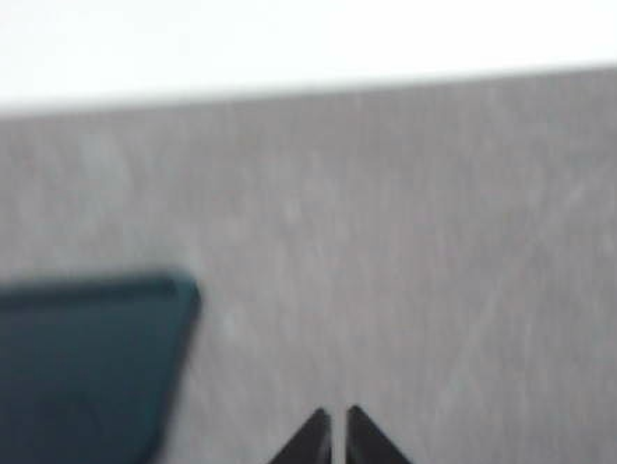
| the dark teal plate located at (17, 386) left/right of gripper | Left. |
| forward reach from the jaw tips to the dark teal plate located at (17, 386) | 18.4 centimetres. |
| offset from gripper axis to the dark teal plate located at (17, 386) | Left 16.6 centimetres / down 10.1 centimetres. |
